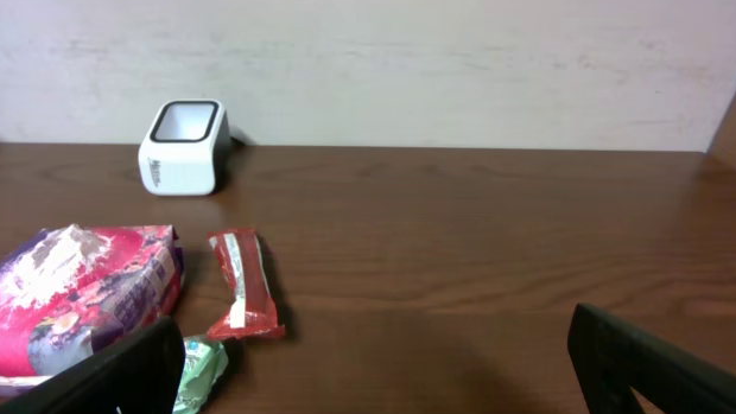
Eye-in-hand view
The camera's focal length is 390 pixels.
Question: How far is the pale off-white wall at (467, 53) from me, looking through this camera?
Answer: Roughly 53.9 cm from the viewpoint.

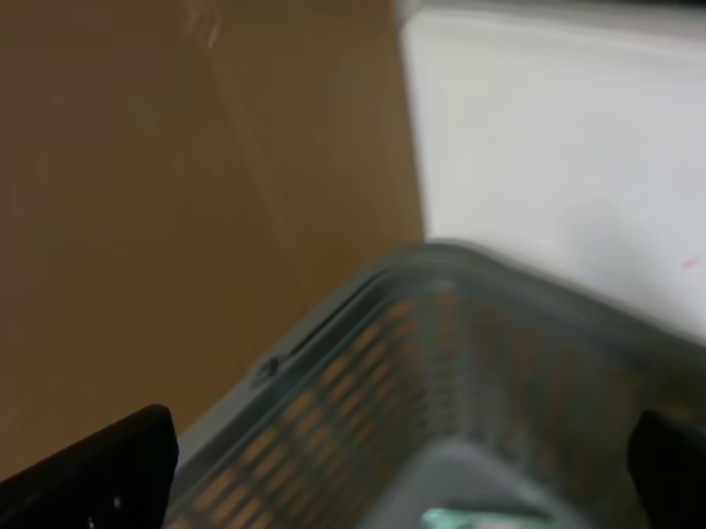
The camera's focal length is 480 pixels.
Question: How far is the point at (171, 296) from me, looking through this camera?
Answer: Roughly 47.7 cm from the viewpoint.

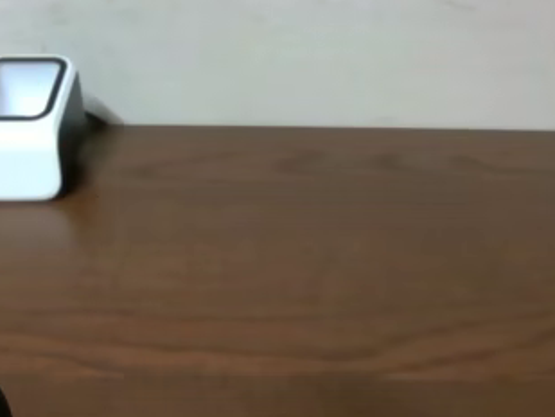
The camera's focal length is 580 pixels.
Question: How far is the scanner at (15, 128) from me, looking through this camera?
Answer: Roughly 45.2 cm from the viewpoint.

